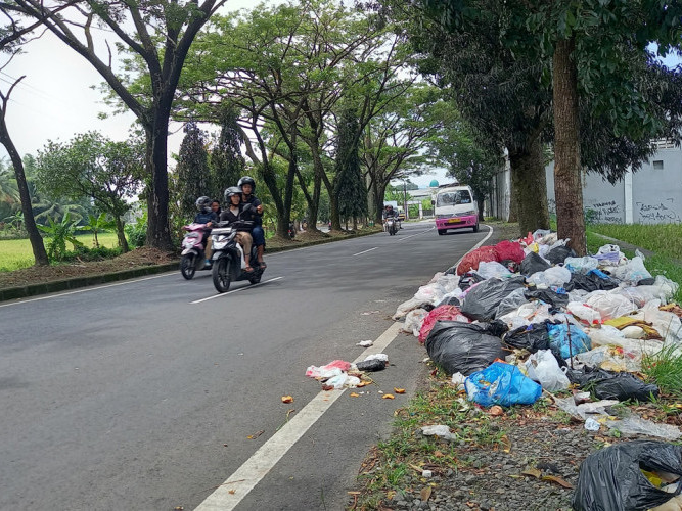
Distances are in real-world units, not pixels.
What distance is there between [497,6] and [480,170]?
4507 cm

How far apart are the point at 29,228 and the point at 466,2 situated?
11705 millimetres

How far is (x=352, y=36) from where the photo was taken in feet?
85.8

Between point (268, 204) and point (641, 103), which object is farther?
point (268, 204)

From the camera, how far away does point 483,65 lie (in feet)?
42.7

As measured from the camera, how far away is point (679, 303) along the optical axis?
21.0 feet

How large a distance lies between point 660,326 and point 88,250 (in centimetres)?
1711

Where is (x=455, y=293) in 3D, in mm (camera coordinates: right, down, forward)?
(1338, 448, 7247)

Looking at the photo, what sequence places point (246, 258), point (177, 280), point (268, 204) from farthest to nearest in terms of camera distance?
point (268, 204) > point (177, 280) > point (246, 258)

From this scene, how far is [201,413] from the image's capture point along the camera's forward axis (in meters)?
4.12

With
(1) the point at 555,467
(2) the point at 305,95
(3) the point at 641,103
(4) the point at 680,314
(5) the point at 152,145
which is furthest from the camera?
(2) the point at 305,95

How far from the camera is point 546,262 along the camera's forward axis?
8643mm

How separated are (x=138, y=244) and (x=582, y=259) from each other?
59.3 feet

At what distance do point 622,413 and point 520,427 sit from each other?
627mm

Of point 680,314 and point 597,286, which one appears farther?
point 597,286

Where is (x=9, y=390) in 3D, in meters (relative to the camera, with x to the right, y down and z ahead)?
(-2.51, 1.03, 4.69)

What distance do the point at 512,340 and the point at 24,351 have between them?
4.63 m

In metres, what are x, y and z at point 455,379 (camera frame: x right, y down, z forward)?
(0.84, 0.91, 4.52)

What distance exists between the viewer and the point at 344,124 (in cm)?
3975

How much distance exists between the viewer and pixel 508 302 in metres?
6.14

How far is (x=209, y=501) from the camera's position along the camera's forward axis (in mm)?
2863

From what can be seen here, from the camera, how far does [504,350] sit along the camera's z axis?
196 inches
